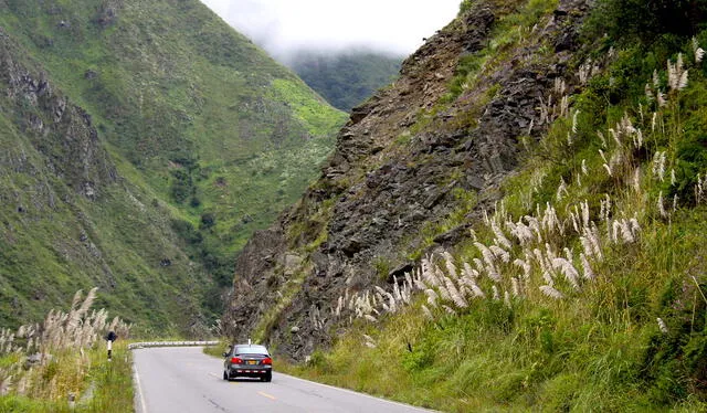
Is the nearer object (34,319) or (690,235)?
(690,235)

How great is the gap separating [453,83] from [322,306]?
11.5 meters

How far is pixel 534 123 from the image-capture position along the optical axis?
22.9 m

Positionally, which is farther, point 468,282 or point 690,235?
point 468,282

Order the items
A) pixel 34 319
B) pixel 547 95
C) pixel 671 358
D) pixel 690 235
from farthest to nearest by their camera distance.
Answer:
pixel 34 319
pixel 547 95
pixel 690 235
pixel 671 358

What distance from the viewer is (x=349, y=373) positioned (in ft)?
66.5

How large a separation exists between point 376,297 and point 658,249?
12759 mm

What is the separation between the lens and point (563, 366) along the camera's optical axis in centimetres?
1152

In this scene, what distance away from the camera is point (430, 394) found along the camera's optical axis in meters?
14.3

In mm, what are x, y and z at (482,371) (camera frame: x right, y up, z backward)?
(2255, -2894, -13281)

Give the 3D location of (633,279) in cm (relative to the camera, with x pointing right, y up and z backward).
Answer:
(416, -109, -1126)

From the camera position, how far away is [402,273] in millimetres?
23047

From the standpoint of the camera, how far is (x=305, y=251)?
1452 inches

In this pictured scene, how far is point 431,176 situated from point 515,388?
48.4 feet

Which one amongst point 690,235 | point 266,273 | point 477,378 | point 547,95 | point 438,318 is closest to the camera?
point 690,235

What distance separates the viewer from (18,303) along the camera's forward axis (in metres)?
72.5

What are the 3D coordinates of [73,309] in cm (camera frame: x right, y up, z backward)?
(-541, -199, -1463)

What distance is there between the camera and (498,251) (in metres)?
14.5

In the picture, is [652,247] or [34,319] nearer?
[652,247]

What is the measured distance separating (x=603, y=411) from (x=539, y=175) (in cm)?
927

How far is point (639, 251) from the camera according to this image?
1166cm

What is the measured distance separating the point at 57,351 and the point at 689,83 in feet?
47.0

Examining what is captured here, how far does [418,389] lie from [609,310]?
198 inches
